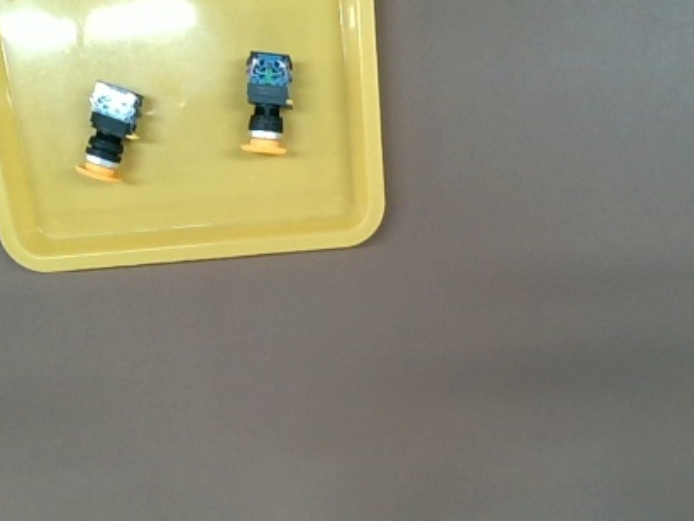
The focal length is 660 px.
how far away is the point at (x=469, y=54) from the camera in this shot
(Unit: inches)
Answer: approximately 22.5 in
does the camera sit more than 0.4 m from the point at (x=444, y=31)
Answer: yes
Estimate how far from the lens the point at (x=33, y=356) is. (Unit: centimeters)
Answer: approximately 61.1 cm
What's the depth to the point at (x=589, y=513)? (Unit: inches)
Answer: approximately 26.4 in
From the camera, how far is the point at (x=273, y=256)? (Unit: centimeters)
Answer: approximately 60.1 cm
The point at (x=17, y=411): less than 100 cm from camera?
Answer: yes
